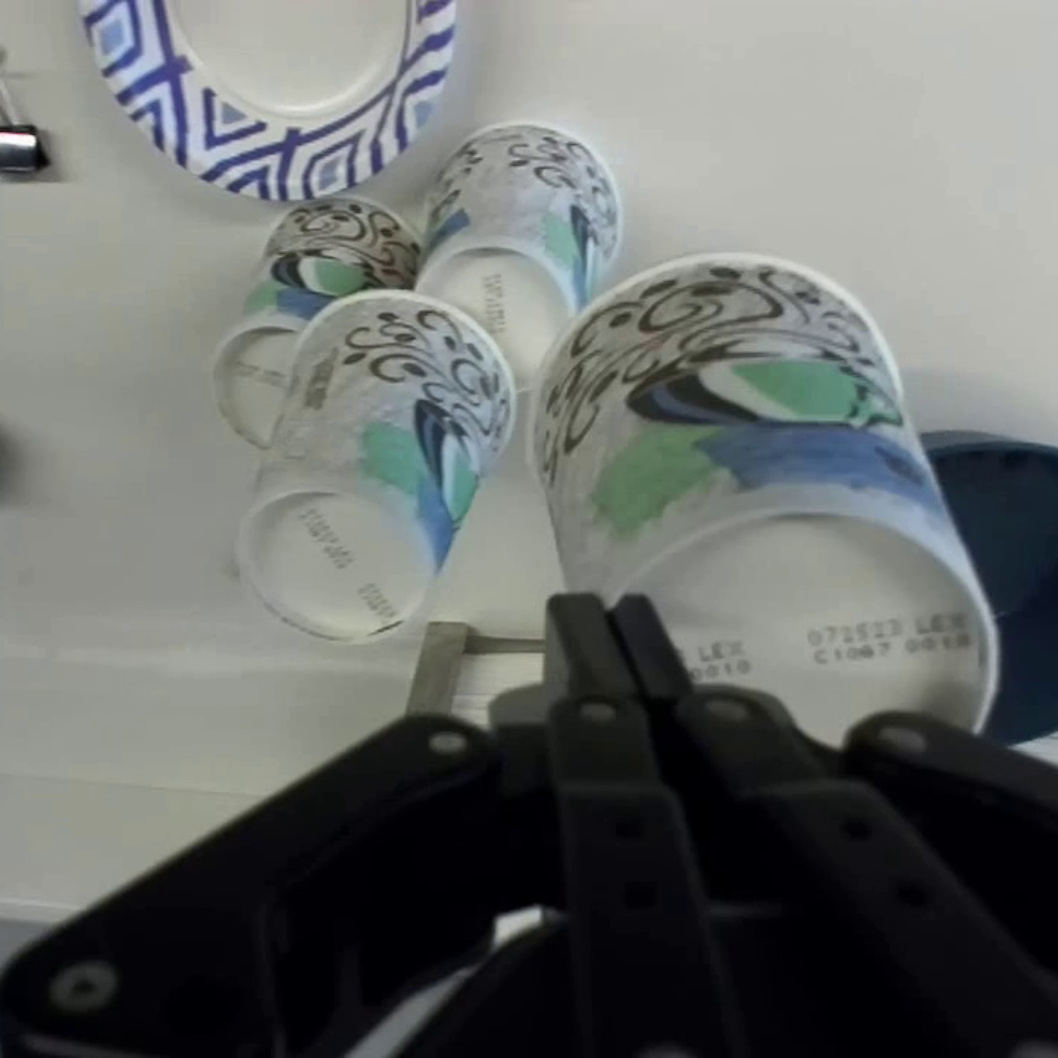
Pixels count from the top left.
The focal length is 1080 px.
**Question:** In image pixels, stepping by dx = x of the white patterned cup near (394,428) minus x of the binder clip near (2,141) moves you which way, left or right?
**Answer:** right

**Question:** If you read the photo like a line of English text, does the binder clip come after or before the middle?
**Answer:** before

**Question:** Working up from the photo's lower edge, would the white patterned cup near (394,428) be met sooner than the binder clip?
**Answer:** yes

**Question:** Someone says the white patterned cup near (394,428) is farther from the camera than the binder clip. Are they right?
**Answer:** no

